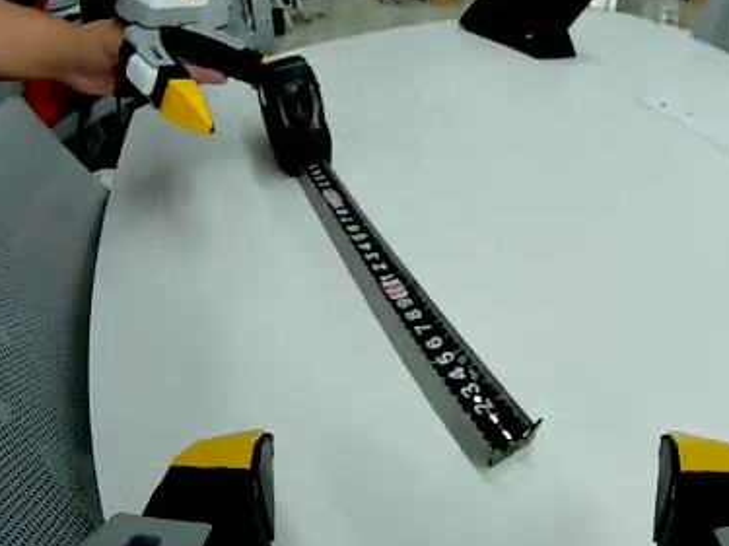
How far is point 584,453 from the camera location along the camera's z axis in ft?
0.486

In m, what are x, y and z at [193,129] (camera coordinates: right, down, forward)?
(-0.115, -0.087, 0.239)

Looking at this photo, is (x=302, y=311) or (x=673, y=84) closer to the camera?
(x=302, y=311)

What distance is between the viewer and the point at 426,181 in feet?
0.956

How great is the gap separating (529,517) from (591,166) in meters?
0.262

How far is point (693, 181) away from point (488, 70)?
0.911 feet

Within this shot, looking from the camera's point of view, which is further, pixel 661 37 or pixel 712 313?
pixel 661 37

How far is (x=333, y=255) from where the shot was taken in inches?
9.98

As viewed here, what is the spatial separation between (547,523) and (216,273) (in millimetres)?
229

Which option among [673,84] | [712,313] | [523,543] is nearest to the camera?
[523,543]

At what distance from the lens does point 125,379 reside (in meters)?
0.209

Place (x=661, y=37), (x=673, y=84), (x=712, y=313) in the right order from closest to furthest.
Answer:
(x=712, y=313) < (x=673, y=84) < (x=661, y=37)

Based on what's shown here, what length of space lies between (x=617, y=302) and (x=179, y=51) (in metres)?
0.377

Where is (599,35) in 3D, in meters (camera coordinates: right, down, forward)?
(0.387, -0.412, 0.537)

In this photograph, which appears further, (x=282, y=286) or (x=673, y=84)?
(x=673, y=84)

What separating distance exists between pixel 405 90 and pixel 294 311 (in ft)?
0.969

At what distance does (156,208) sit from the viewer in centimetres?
32.9

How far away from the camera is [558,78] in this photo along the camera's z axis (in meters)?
0.405

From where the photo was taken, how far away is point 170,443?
0.593 feet

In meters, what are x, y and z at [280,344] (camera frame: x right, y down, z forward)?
(-0.045, 0.038, 0.215)

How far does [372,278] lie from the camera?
0.759 ft

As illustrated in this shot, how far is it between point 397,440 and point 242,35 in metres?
1.215

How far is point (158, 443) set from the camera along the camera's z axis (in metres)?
0.181
